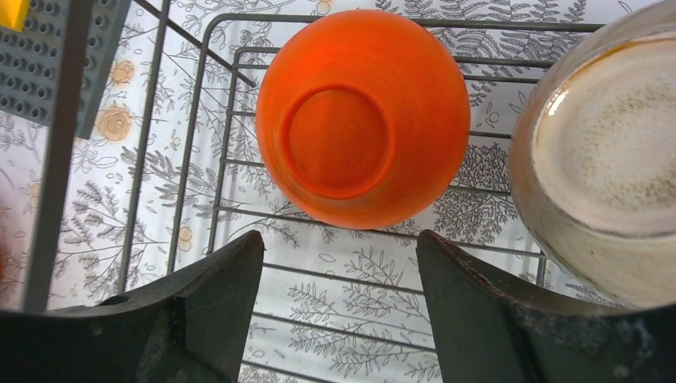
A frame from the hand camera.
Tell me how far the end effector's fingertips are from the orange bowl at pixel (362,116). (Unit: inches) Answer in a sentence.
The fingertips are 2.1 inches from the orange bowl.
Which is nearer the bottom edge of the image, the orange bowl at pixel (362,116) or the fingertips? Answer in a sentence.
The fingertips are closer to the bottom edge than the orange bowl at pixel (362,116).
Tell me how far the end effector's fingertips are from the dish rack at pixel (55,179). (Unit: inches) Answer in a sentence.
The fingertips are 4.5 inches from the dish rack.
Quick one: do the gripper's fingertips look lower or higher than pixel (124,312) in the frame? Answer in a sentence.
The gripper's fingertips are higher in the frame.
